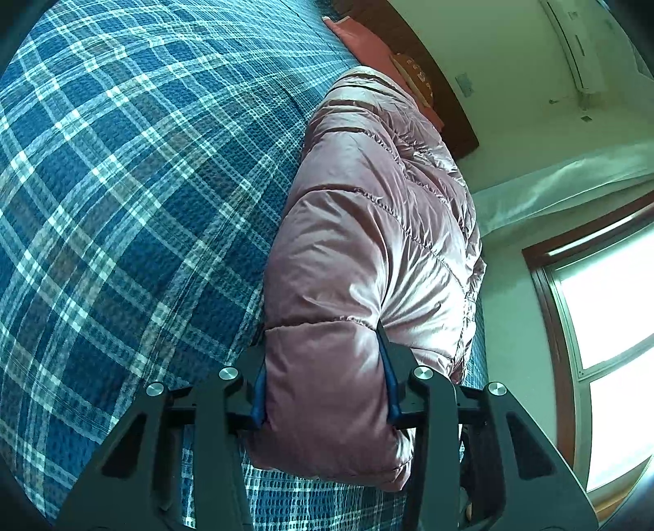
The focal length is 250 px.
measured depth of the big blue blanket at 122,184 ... 3.3 inches
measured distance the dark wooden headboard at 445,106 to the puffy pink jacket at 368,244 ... 76.4 inches
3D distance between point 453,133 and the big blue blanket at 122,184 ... 81.3 inches
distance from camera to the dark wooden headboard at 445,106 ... 56.3 inches
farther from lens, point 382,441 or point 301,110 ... point 301,110
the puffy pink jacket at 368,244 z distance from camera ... 4.2 inches
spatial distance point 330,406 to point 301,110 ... 10.9 inches
